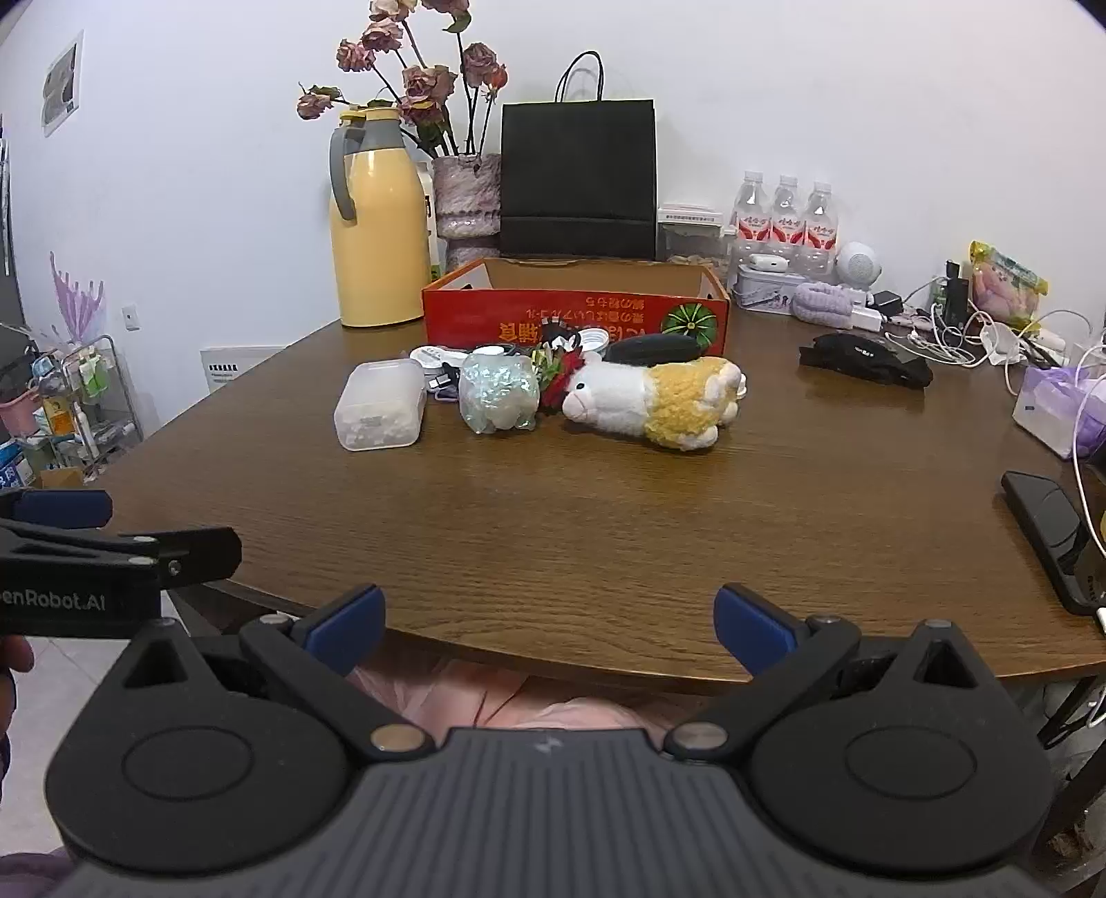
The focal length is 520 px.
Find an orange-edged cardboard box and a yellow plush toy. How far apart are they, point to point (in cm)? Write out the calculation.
Orange-edged cardboard box: at (493, 300), depth ≈ 51.8 cm
Yellow plush toy: at (677, 403), depth ≈ 32.7 cm
Offset across the image ≈ 19.5 cm
Depth offset = 51.8 - 32.7 = 19.1 cm
Total distance = √(offset across the image² + depth offset²) = √(19.5² + 19.1²) = 27.3 cm
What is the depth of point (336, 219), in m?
0.571
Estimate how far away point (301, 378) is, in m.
0.496
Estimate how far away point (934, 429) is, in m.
0.385
